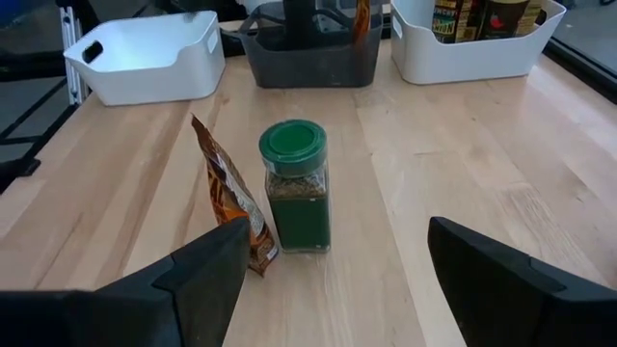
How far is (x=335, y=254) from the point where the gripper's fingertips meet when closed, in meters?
0.159

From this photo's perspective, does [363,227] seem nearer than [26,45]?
Yes

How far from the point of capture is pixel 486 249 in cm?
7.9

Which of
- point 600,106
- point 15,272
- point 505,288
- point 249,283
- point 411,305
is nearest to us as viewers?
point 505,288

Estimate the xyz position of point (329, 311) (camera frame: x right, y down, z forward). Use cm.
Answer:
(1.4, 10.0, 22.8)

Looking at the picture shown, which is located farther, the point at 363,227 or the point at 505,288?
the point at 363,227

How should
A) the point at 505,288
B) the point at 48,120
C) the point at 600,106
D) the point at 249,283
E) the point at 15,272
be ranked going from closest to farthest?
the point at 505,288 < the point at 249,283 < the point at 15,272 < the point at 600,106 < the point at 48,120

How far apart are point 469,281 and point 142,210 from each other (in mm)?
315

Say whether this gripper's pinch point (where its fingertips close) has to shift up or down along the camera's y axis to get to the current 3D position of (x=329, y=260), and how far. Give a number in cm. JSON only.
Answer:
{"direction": "down", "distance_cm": 5.2}

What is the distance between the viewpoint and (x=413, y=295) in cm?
23.0

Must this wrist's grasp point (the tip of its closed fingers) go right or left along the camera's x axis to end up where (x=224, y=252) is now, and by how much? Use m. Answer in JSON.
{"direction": "left", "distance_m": 0.033}

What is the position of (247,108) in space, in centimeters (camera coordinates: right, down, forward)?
(-8.7, -9.4, 43.6)

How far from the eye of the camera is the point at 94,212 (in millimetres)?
319

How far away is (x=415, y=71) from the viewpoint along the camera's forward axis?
42.7 centimetres

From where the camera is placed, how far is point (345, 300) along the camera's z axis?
233 mm

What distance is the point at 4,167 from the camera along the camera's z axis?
378mm

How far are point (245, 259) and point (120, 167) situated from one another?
0.337 m

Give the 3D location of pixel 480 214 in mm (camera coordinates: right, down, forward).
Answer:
(151, 34, 275)

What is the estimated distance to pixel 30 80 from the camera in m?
0.591

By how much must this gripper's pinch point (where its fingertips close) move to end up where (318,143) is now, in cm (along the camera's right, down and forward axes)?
(-0.5, -3.9, 9.1)

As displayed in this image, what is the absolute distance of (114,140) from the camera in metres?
0.410

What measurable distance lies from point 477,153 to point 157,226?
0.334 m

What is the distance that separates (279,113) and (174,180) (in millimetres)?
159

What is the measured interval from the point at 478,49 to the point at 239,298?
0.407 m

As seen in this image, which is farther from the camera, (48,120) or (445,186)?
(48,120)

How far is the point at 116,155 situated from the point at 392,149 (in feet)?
1.098

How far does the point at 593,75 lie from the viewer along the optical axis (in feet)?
1.298
